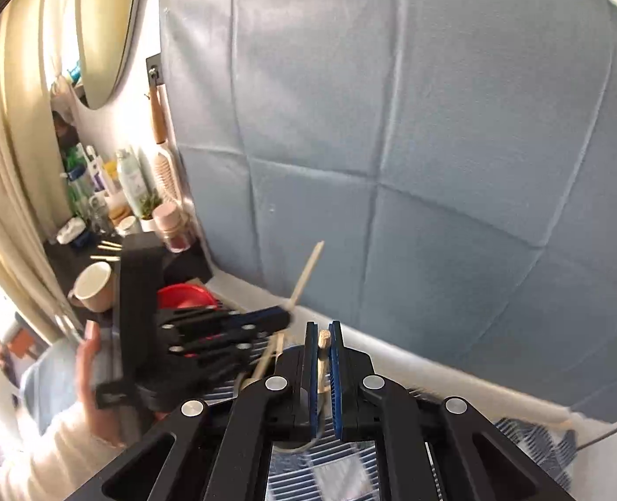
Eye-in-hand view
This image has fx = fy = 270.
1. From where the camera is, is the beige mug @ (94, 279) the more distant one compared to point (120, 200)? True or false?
false
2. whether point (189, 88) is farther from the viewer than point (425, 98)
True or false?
true
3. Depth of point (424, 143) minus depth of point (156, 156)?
about -22.1cm
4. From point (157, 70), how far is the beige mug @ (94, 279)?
about 42.3cm
